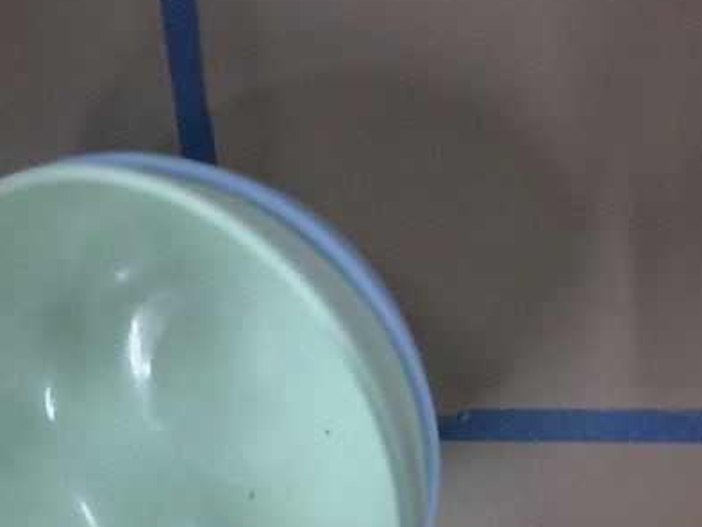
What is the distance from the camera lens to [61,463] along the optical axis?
8.93 inches

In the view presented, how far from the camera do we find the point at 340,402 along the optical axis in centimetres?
22.3

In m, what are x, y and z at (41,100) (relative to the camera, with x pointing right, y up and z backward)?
(-0.088, 0.046, -0.237)

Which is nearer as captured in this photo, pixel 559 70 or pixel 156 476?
pixel 559 70

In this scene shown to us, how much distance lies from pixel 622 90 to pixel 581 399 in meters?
0.082

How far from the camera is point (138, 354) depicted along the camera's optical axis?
0.763 ft

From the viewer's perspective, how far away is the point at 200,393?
23.4 cm

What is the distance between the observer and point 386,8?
8.40 inches

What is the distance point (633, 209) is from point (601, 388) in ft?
0.161

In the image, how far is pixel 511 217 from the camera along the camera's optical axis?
220mm

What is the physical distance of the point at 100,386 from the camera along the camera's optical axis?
23.1cm

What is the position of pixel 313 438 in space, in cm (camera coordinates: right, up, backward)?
(-1.0, -4.8, -22.7)

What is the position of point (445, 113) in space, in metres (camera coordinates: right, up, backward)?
(0.024, 0.038, -0.217)

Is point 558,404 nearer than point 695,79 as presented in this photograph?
No

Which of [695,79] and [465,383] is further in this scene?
[465,383]

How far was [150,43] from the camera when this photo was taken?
0.745 ft

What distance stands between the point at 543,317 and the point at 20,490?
0.490 ft

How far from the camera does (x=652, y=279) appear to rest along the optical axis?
217 millimetres

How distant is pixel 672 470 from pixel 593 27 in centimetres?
11.9

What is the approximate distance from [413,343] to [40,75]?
13.0 cm

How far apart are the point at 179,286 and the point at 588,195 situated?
11.0cm
